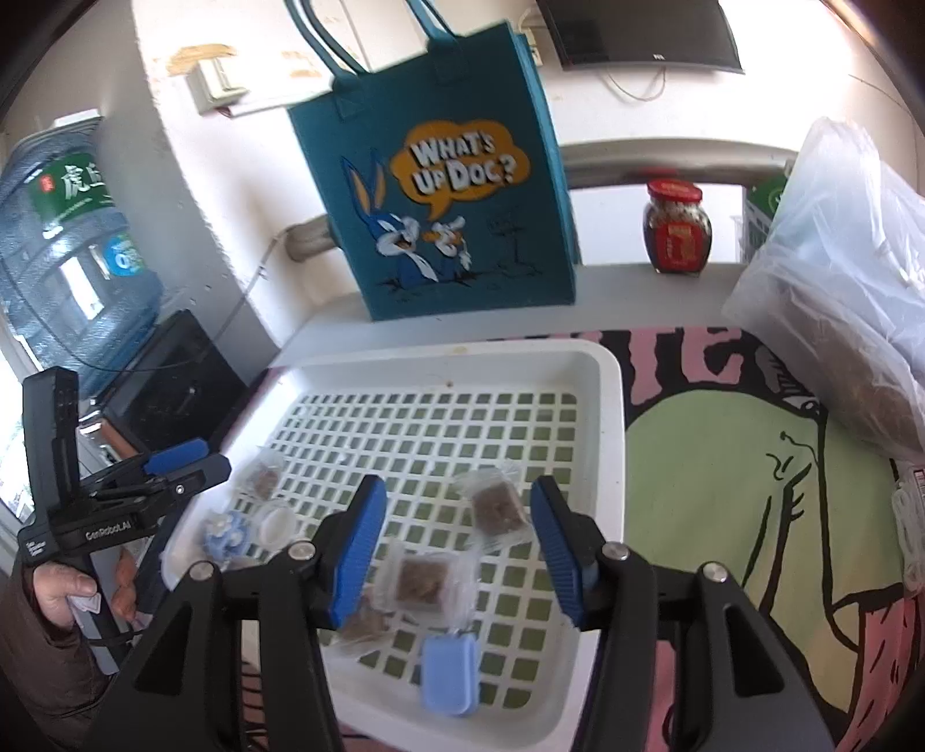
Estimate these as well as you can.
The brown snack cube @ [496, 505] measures 2.4 cm across.
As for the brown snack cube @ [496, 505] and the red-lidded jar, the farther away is the red-lidded jar.
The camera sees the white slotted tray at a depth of 26.8 cm.
